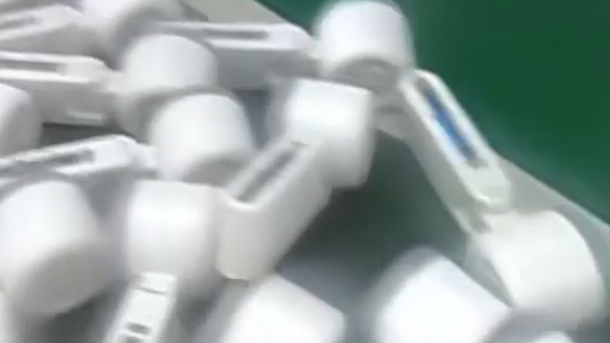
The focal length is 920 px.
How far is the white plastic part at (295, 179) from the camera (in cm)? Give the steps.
Edges: (352, 85), (234, 280)
Physical size: about 11.9 cm
Apparent size = sqrt((352 - 234)^2 + (280 - 85)^2) = 228 px
Distance from the camera = focal length * physical size / apparent size = 920 * 11.9 / 228 = 48.0 cm
